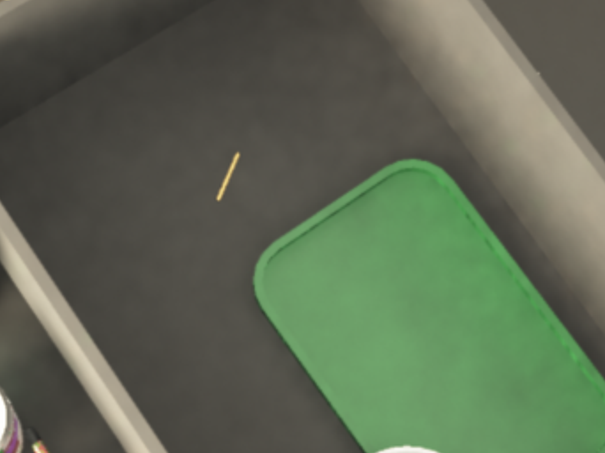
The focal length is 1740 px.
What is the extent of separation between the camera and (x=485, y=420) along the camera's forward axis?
4.796 ft

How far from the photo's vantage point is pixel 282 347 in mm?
1470

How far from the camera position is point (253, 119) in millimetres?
1523

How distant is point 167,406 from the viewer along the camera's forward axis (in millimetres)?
1450

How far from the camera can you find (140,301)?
4.831 ft

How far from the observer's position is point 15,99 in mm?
1469

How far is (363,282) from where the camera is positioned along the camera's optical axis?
4.879 ft

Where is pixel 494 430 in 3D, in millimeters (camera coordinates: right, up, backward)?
(161, -171, -1460)

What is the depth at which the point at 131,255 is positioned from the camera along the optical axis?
1.48 m

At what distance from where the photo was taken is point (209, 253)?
4.881ft
